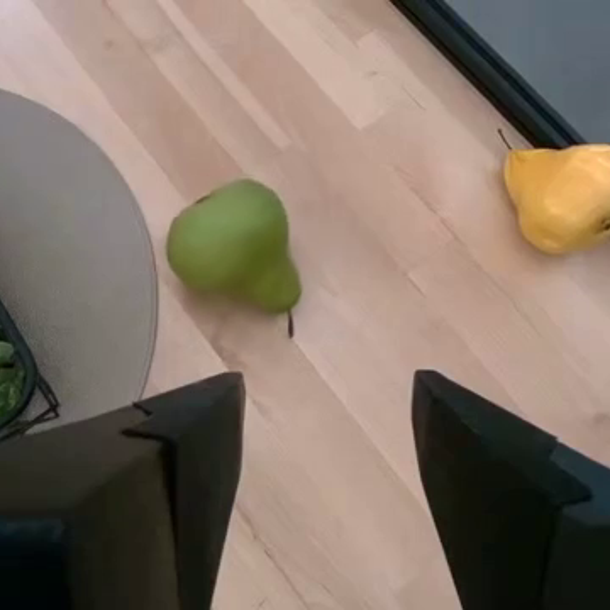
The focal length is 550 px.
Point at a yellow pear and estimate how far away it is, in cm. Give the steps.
Location: (573, 195)
Opposite edges: (571, 147), (578, 250)
Apparent size = √((578 - 571)² + (250 - 147)²) = 103 px
Physical size ≈ 6.8 cm
Depth = focal length · physical size / apparent size = 550 · 6.8 / 103 = 36.3 cm
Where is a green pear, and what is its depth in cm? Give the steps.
Location: (234, 248)
Opposite edges: (170, 264), (288, 241)
Apparent size = √((288 - 170)² + (264 - 241)²) = 120 px
Physical size ≈ 7.8 cm
Depth = focal length · physical size / apparent size = 550 · 7.8 / 120 = 35.8 cm
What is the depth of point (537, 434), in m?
0.07
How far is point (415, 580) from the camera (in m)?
0.34
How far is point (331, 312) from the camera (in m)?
0.39
